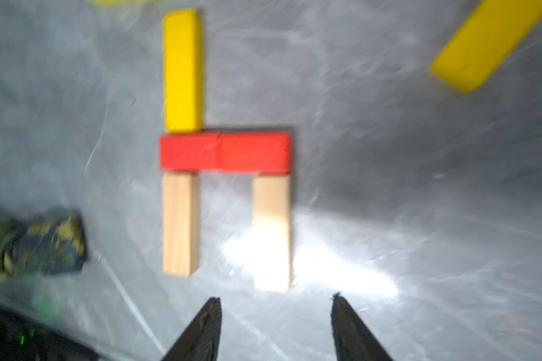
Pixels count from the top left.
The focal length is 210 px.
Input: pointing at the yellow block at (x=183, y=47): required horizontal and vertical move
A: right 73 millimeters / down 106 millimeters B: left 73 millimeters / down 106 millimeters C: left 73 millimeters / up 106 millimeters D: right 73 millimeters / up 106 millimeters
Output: C
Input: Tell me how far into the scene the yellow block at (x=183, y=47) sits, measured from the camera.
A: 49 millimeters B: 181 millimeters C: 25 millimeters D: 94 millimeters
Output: B
